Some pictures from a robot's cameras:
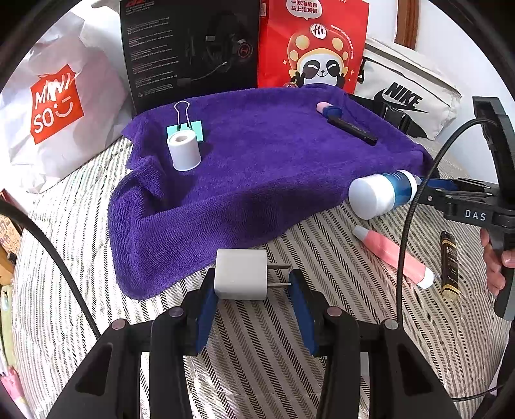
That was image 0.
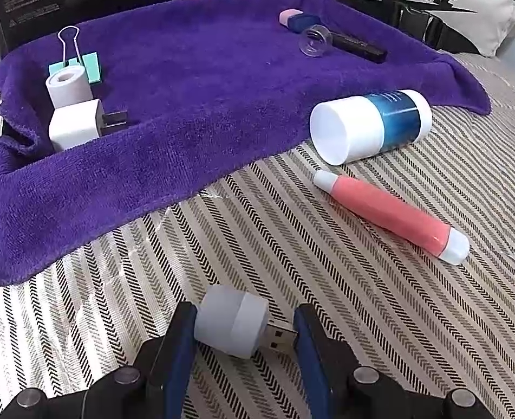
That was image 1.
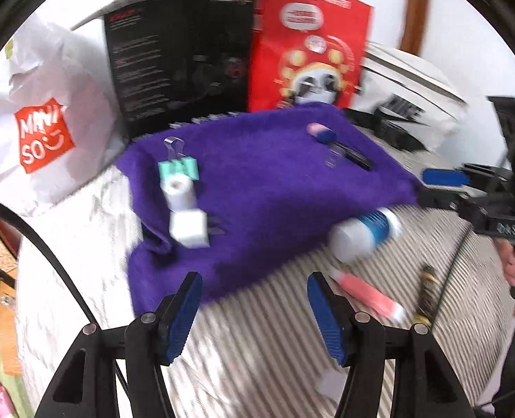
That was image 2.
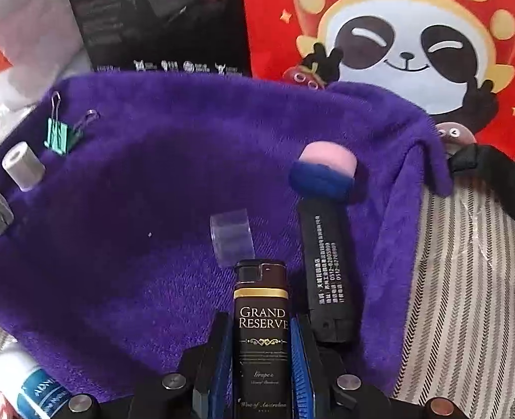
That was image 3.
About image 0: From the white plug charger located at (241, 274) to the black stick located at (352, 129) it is 10.1in.
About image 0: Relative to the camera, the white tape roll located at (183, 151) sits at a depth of 6.4in.
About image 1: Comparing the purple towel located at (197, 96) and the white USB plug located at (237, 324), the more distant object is the purple towel.
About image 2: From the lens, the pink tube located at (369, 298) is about 6.4in away.
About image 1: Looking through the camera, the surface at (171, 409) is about 2.6in away.
